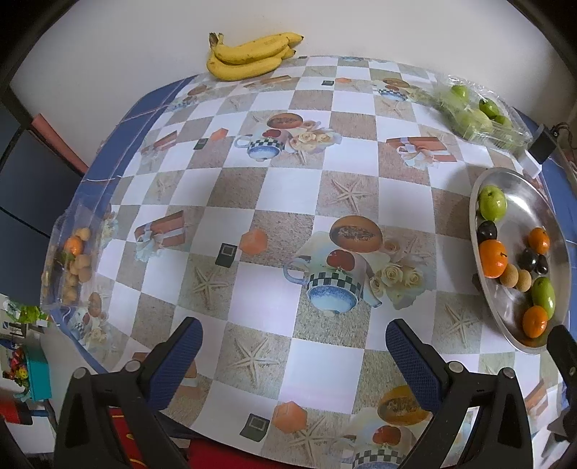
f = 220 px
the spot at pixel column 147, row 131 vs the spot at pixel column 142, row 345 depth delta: 15 cm.
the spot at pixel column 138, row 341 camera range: 21 cm.
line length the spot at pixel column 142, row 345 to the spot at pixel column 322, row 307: 22 cm.
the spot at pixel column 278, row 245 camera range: 22 cm.
